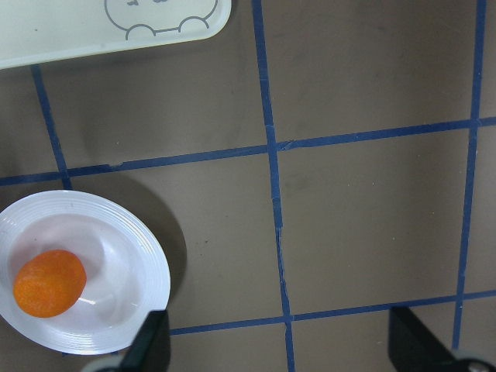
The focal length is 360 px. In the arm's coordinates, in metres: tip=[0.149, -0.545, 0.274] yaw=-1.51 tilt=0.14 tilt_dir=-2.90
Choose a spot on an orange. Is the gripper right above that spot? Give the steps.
Orange: pixel (50, 282)
Going straight down, the gripper lands at: (253, 178)
Gap right in the image ≈ -0.227 m
Gap up in the image ≈ -0.098 m
Image right, in the arm's axes = (cos(yaw), sin(yaw)) = (cos(-1.51), sin(-1.51)) = (0.061, -0.998)
Image up, in the arm's axes = (-sin(yaw), cos(yaw)) = (0.998, 0.061)
Move = gap right × image right + gap up × image up = -0.227 × (0.061, -0.998) + (-0.098) × (0.998, 0.061) = (-0.112, 0.221) m
Goal = tip + move = (0.149, -0.545) + (-0.112, 0.221) = (0.037, -0.324) m
Distance to move = √((-0.112)² + 0.221²) = 0.248 m
Lined up (within 0.02 m)? 0.248 ≥ 0.02, so no
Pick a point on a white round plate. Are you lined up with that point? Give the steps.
White round plate: pixel (121, 255)
Going straight down, the gripper lands at: (253, 178)
Gap right in the image ≈ -0.167 m
Gap up in the image ≈ -0.094 m
Image right, in the arm's axes = (cos(yaw), sin(yaw)) = (cos(-1.51), sin(-1.51)) = (0.061, -0.998)
Image up, in the arm's axes = (-sin(yaw), cos(yaw)) = (0.998, 0.061)
Move = gap right × image right + gap up × image up = -0.167 × (0.061, -0.998) + (-0.094) × (0.998, 0.061) = (-0.104, 0.161) m
Goal = tip + move = (0.149, -0.545) + (-0.104, 0.161) = (0.045, -0.384) m
Distance to move = √((-0.104)² + 0.161²) = 0.192 m
Lined up (within 0.02 m)? 0.192 ≥ 0.02, so no
